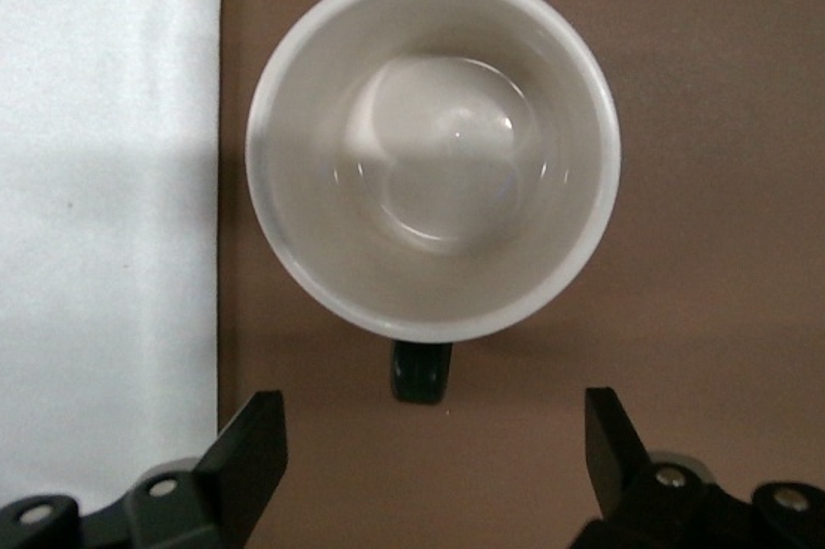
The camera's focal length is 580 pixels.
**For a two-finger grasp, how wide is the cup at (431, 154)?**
About 9.6cm, judging by the image.

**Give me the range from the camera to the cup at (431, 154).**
22.7cm, roughly.

